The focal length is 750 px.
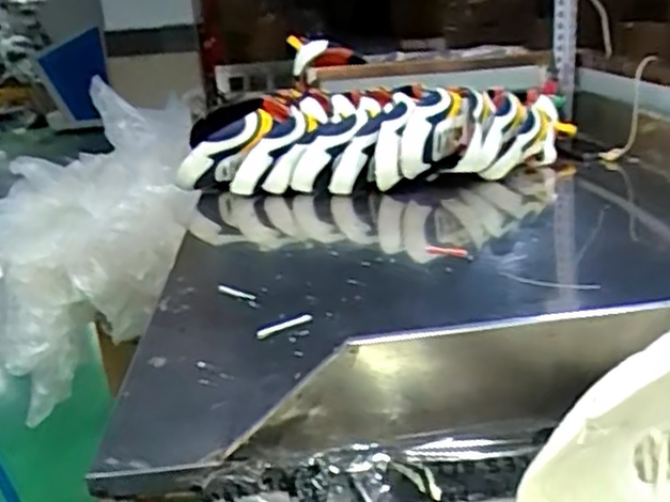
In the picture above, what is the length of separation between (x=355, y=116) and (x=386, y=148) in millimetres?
116

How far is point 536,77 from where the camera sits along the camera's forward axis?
1.77 metres

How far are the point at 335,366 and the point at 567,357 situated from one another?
0.609 feet

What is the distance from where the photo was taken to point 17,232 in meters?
1.84

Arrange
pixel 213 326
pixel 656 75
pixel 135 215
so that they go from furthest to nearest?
pixel 135 215 > pixel 656 75 > pixel 213 326

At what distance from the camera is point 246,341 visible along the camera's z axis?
0.80 metres

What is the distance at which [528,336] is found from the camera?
1.813ft

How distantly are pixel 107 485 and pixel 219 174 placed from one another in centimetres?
90.1

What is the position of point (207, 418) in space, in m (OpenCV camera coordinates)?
(-0.108, 0.142, 0.644)

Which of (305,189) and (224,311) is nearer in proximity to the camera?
(224,311)

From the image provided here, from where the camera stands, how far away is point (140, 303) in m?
1.83

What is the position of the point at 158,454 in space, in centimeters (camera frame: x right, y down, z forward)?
(-14.0, 16.2, 60.5)

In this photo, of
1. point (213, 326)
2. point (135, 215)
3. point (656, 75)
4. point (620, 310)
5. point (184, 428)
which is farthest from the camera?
point (135, 215)

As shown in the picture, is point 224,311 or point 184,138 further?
point 184,138

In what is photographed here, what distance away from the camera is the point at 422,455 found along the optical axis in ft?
1.86

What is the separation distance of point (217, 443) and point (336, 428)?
101 millimetres

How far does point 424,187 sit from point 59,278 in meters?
0.96

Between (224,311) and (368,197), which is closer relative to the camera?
(224,311)

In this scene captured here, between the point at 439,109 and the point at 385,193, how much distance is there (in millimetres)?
177

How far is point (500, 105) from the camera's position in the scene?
141.5cm

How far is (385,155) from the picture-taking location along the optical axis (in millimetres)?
1290

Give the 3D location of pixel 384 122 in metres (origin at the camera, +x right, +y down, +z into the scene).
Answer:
(0.083, -0.216, 1.265)

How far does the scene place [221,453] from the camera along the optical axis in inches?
23.24
